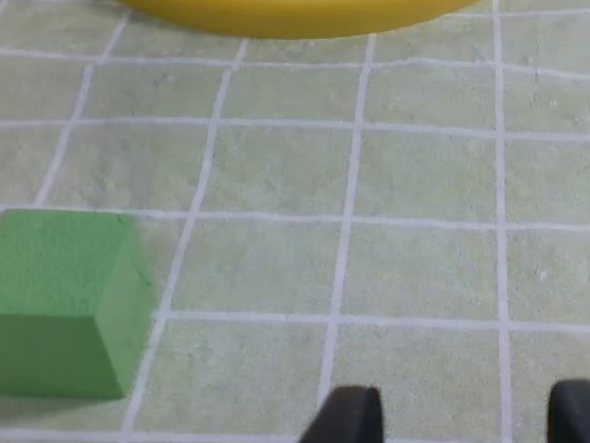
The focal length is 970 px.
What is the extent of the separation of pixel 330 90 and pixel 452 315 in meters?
0.108

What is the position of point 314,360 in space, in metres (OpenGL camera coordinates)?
(0.005, -0.037, -0.263)

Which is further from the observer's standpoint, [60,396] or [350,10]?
[350,10]

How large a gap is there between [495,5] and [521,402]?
0.604 feet

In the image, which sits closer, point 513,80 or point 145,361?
point 145,361

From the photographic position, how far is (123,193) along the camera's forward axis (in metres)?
0.315

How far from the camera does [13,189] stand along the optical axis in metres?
0.319

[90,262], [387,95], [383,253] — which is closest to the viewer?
[90,262]

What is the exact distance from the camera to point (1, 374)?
0.257 meters

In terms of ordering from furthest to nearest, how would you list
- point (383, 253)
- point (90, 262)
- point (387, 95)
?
point (387, 95) > point (383, 253) > point (90, 262)

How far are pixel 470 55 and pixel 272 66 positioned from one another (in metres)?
0.072

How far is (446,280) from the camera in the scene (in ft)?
0.915

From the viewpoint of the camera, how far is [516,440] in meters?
0.240

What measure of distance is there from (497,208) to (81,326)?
130 millimetres

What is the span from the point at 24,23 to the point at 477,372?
0.227 meters

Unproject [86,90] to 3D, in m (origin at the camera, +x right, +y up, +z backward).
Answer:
(-0.072, 0.046, -0.352)

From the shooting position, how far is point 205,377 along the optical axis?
10.37 inches

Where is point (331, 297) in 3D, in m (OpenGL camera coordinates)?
(0.010, -0.022, -0.278)

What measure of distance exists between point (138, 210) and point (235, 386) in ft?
0.246

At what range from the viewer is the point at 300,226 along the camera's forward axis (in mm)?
299

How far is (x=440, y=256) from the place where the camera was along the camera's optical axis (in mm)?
286

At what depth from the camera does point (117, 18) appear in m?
0.382
